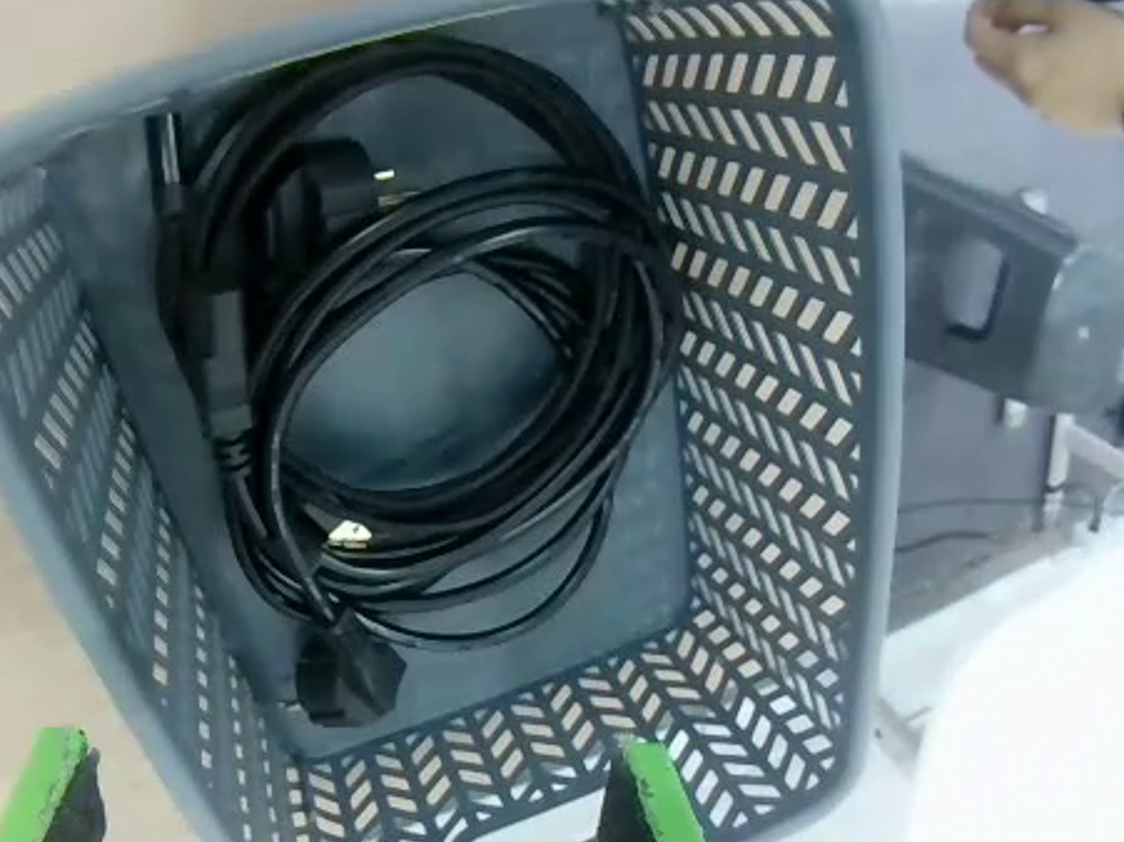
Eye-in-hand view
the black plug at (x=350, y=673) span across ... 4.1 centimetres
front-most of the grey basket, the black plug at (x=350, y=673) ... the grey basket
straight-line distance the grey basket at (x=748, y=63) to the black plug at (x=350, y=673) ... 24.7 centimetres
